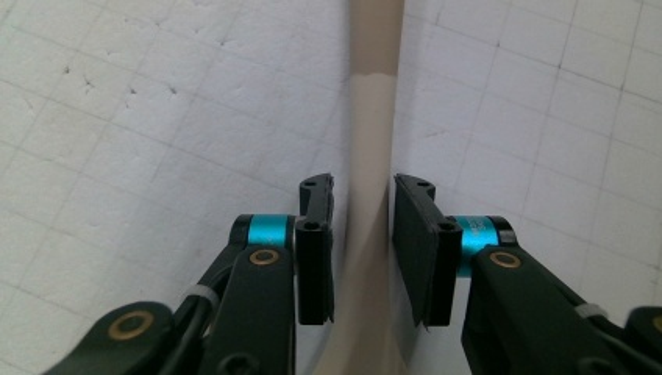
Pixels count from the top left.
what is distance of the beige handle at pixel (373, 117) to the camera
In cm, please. 10.7 cm
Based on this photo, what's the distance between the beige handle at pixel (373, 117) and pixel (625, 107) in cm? 9.5 cm
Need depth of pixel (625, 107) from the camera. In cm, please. 12.2 cm
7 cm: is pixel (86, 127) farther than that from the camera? yes
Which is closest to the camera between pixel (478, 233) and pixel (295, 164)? pixel (478, 233)
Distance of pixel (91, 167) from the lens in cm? 11.5 cm
